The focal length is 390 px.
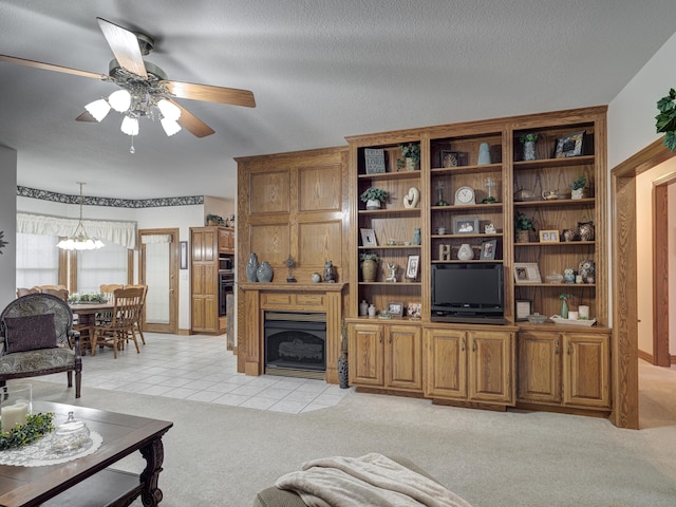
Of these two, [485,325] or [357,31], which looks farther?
[485,325]

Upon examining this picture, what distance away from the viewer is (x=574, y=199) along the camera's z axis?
3.64 m

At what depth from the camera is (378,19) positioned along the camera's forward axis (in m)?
2.21

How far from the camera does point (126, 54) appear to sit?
202 cm

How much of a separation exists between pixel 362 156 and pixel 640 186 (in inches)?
163

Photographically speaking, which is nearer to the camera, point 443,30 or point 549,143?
point 443,30

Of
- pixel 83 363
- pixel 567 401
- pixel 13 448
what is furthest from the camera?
pixel 83 363

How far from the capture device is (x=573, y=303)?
12.5 feet

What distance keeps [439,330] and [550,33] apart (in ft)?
8.20

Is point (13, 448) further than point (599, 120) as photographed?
No

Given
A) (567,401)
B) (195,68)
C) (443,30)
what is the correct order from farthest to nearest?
(567,401) > (195,68) > (443,30)

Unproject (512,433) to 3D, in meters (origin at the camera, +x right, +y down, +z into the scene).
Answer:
(1.40, 1.44, 3.13)

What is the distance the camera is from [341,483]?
114 centimetres

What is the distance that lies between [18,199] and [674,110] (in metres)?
8.68

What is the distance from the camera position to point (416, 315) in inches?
165

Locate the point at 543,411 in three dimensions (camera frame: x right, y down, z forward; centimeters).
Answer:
(189, 145, 360)

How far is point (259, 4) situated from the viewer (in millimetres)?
2057

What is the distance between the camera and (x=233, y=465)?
2.62 m

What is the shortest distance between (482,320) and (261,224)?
9.37ft

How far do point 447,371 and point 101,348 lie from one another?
5976mm

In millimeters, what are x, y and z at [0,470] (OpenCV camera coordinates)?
(-1499, 964, 1741)

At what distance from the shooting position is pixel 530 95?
3250 mm

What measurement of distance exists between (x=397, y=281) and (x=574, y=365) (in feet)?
5.98
